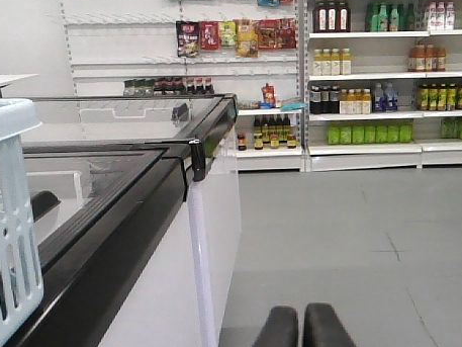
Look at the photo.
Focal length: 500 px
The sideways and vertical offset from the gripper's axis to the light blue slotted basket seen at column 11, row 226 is 7.6 inches to the left and 2.4 inches down.
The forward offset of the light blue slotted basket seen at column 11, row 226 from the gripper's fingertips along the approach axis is 8.5 inches.
